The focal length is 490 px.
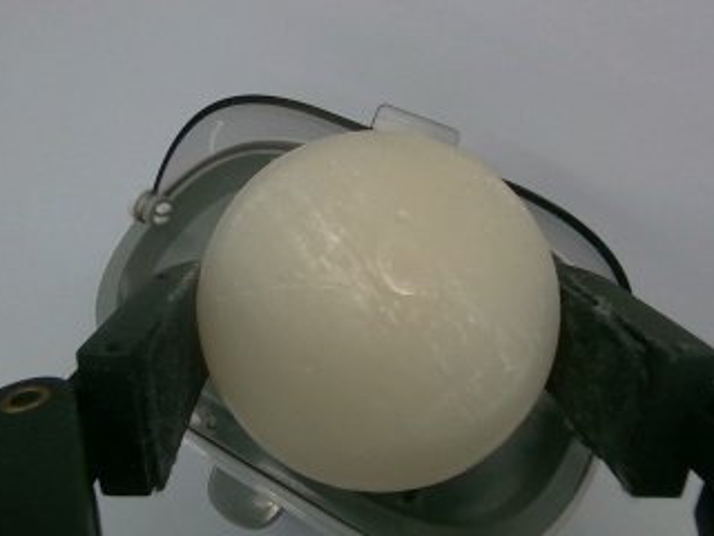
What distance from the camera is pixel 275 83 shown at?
0.646 feet

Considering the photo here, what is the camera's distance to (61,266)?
18.5 centimetres

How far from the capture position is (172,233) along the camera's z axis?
137 mm

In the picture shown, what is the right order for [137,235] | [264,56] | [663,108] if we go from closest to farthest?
[137,235] < [663,108] < [264,56]

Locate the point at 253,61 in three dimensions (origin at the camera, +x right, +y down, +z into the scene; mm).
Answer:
(-44, -87, 202)

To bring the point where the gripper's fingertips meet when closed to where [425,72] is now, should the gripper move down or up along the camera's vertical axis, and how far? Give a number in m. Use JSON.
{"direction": "up", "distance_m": 0.082}

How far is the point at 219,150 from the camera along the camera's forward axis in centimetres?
13.4

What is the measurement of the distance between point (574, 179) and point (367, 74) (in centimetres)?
8.8

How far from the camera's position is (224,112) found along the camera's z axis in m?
0.128

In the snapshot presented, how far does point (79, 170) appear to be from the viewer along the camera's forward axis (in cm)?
19.7

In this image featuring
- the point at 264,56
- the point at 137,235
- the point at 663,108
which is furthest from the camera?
the point at 264,56

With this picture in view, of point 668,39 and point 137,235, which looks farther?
point 668,39

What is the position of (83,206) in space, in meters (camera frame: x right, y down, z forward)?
(-0.112, -0.025, 0.192)

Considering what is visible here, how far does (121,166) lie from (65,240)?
0.037 m

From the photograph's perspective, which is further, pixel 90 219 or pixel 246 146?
pixel 90 219

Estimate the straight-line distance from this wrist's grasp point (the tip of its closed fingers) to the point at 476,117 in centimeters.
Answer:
10.2

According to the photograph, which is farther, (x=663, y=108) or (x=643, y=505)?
(x=663, y=108)

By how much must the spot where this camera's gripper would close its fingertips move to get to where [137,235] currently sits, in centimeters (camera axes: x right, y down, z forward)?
(-6.3, -1.5, 1.8)

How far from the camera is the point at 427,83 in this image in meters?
0.188

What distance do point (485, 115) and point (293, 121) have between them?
0.284 ft

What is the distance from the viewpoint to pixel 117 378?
0.063 meters

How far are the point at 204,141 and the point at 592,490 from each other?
14.9cm

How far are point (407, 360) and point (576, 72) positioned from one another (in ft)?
0.512

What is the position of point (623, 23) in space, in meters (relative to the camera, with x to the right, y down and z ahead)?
(0.100, -0.092, 0.185)

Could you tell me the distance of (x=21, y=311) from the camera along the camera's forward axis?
0.182m

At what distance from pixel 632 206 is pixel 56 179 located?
221mm

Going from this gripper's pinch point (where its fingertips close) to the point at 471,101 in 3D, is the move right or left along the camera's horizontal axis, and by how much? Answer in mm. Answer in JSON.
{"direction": "right", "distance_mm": 40}
